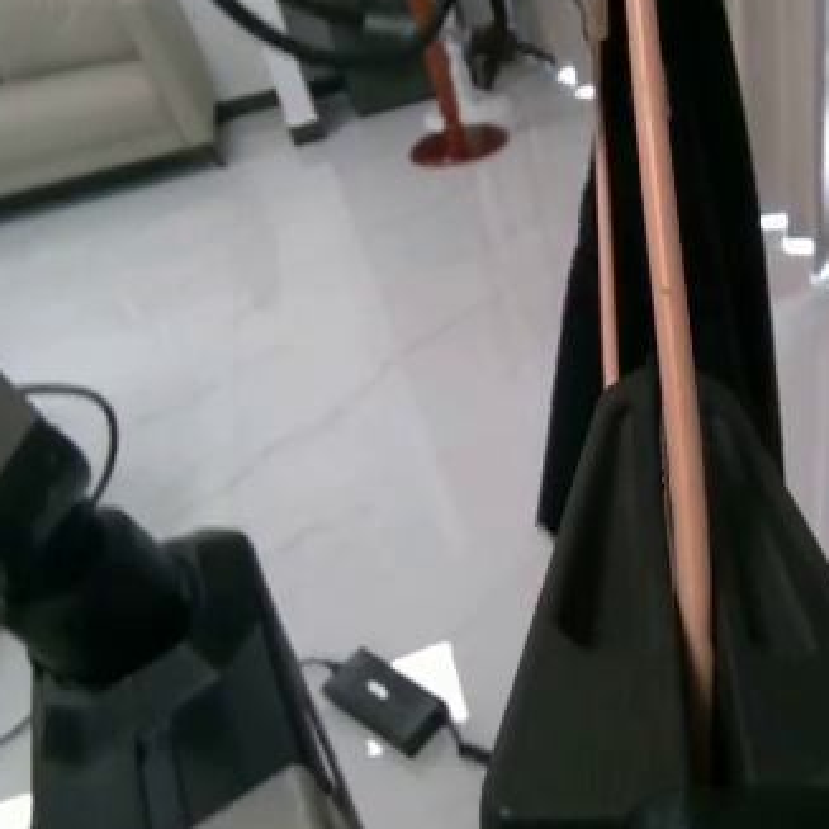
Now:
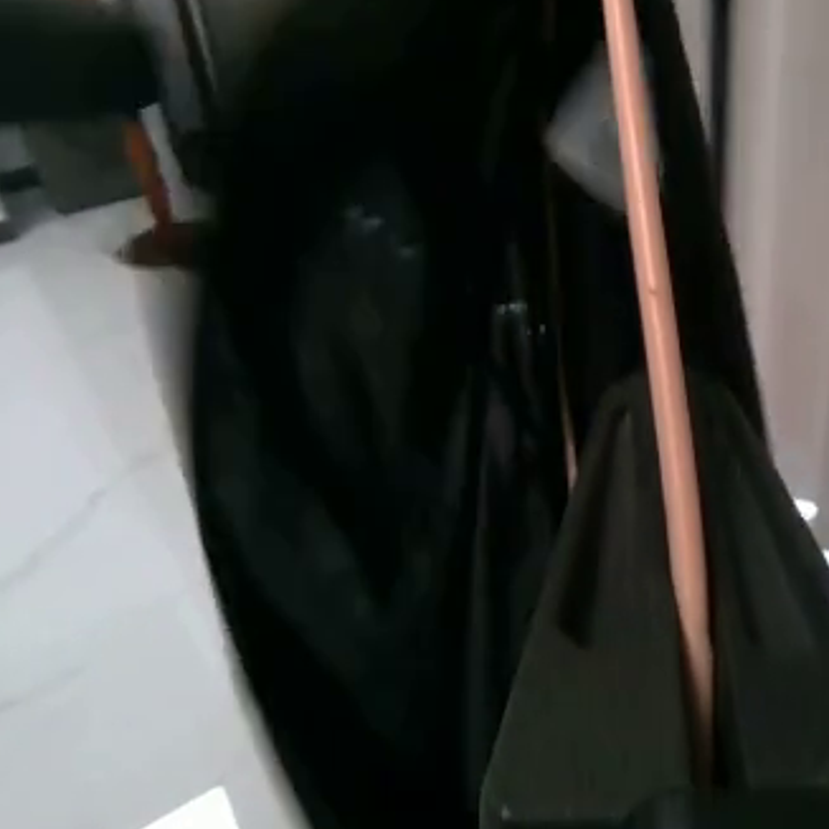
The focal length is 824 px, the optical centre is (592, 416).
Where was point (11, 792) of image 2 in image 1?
[317, 596]
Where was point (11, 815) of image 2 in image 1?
[317, 614]
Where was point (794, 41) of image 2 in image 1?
out of view
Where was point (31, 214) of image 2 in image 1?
[338, 115]
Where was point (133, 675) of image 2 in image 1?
[411, 519]
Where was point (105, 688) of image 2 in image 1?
[388, 526]
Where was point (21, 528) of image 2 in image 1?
[326, 387]
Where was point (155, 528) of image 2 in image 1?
[433, 398]
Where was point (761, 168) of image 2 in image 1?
out of view
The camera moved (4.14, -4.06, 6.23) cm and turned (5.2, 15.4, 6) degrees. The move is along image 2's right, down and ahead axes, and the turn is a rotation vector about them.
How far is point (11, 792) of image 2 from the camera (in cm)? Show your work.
In image 1: (317, 596)
Lens distortion: too large to triangulate
Depth by eye ≈ 127.1 cm
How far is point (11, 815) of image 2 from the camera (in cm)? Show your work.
In image 1: (317, 614)
Lens distortion: too large to triangulate
Depth by eye ≈ 123.9 cm
